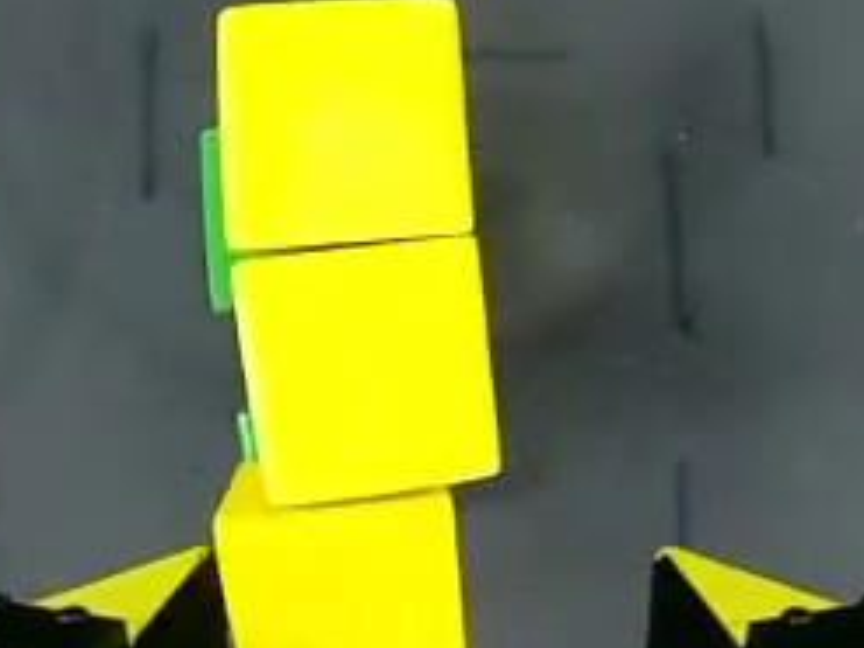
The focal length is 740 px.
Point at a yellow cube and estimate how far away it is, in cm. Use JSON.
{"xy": [337, 92], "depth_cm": 8.3}
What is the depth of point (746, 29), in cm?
18.3
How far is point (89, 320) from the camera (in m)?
0.162
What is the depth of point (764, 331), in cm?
18.6
